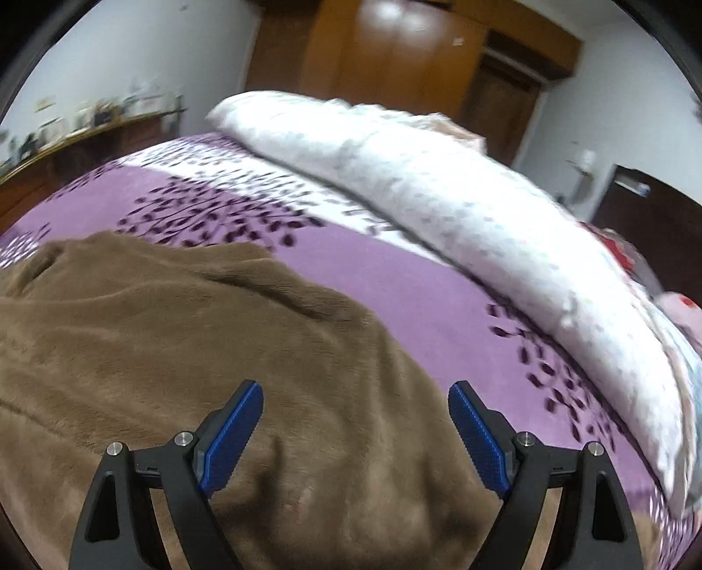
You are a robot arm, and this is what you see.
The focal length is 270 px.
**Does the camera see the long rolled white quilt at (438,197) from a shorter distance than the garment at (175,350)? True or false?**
False.

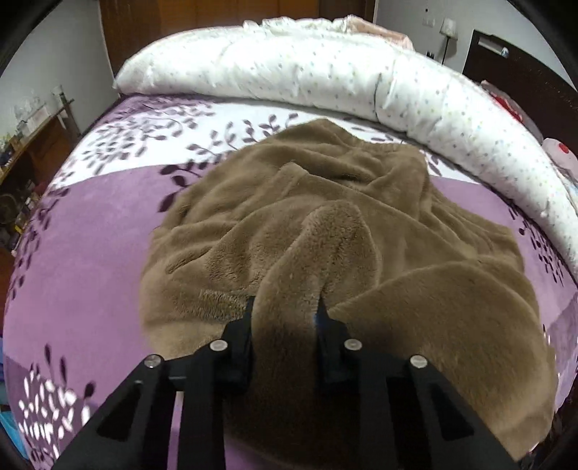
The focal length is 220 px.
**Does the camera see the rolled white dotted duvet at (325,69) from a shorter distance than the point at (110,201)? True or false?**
False.

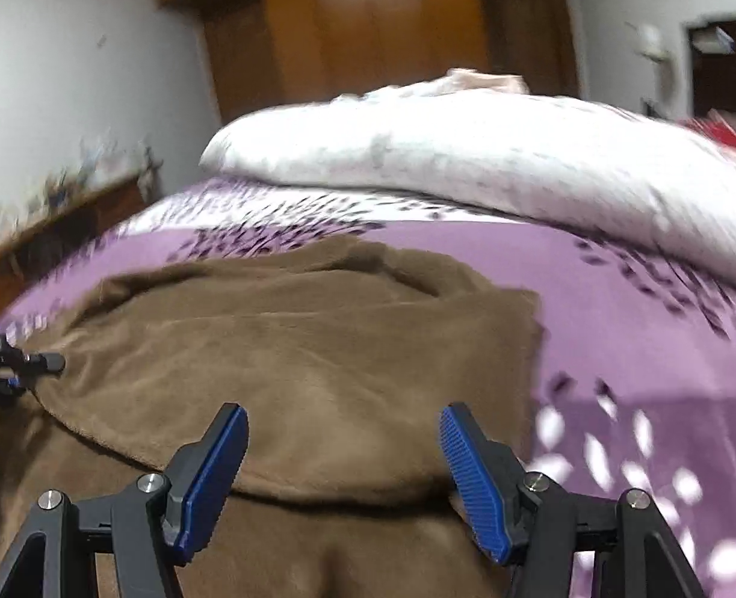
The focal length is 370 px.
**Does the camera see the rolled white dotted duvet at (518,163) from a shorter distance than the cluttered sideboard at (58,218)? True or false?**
True.

